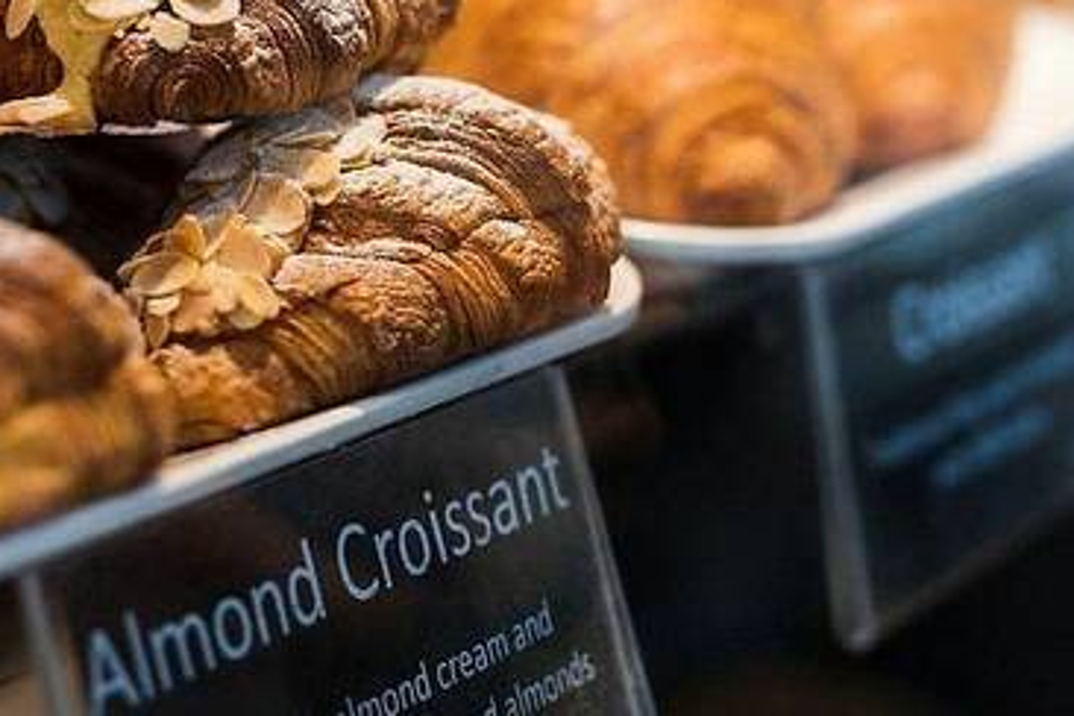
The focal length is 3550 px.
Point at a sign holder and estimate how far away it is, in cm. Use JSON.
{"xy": [961, 397], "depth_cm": 96.7}
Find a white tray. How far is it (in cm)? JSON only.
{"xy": [1022, 139], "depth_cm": 103.8}
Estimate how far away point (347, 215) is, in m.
0.792
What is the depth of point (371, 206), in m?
0.793
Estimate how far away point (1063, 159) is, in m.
1.031
